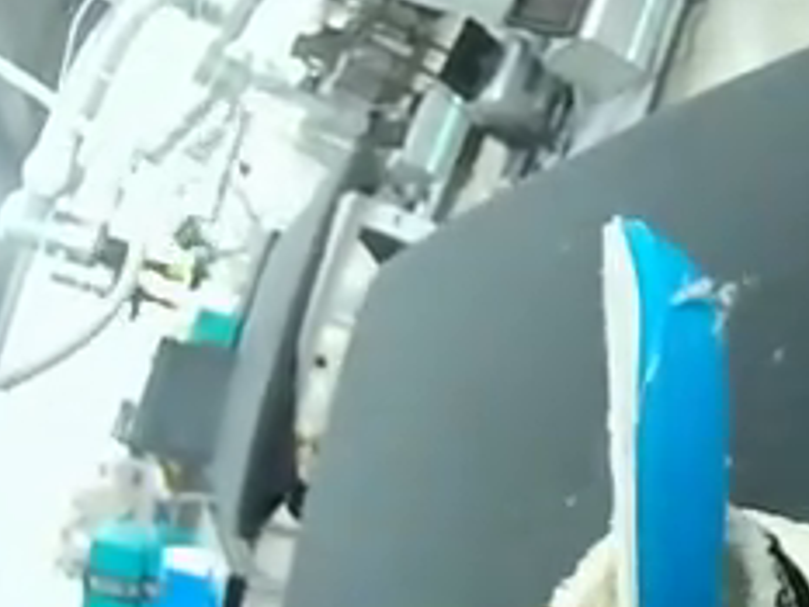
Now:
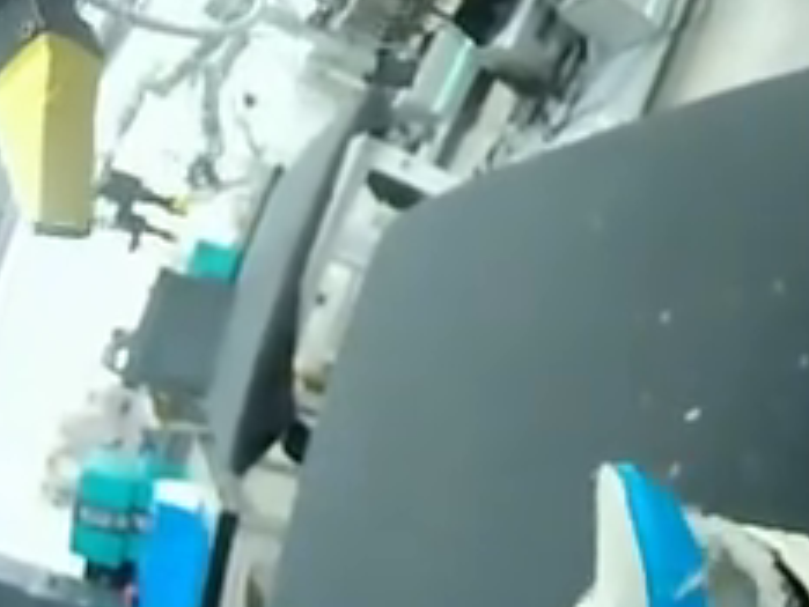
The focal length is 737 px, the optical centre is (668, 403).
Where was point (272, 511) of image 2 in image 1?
[277, 573]
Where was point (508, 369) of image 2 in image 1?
[487, 402]
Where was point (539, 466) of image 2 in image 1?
[523, 490]
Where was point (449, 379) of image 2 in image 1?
[432, 420]
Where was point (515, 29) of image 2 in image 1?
[502, 82]
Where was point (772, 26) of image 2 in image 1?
[753, 59]
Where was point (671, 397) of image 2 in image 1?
hidden
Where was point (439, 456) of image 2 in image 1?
[423, 498]
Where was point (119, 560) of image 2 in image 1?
out of view
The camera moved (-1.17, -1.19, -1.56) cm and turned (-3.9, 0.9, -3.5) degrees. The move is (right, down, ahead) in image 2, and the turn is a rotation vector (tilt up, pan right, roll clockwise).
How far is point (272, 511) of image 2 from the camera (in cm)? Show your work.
In image 1: (277, 573)
Lens distortion: too large to triangulate
Depth ≈ 120.0 cm
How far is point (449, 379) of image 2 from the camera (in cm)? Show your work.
In image 1: (432, 420)
Lens distortion: too large to triangulate
Depth ≈ 39.2 cm
